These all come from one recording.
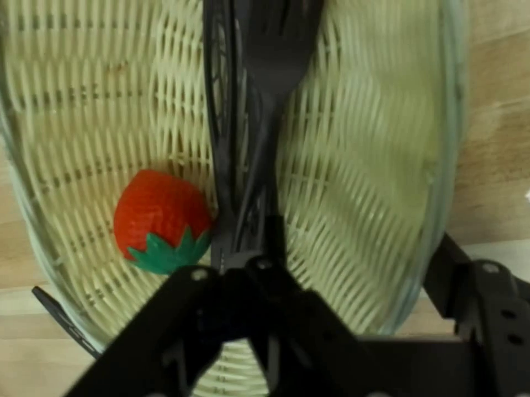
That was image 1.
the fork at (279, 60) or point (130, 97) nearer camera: the fork at (279, 60)
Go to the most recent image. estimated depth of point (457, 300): 5.2 inches
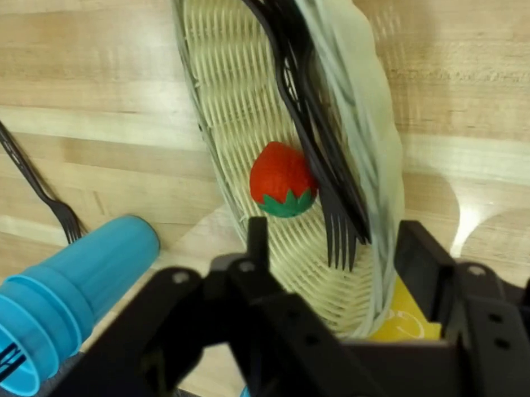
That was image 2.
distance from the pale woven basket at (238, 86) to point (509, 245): 7.9 inches
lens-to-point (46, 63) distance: 13.7 inches
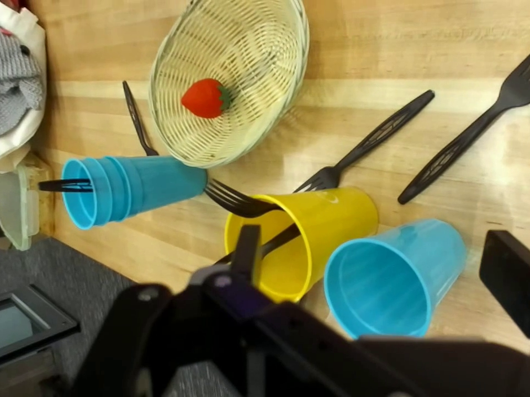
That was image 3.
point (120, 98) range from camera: 25.5 inches
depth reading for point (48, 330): 138.8 inches
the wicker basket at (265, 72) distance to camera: 17.1 inches
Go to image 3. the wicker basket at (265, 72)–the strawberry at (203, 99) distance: 3.0 inches
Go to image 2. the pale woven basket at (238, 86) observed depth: 10.8 inches
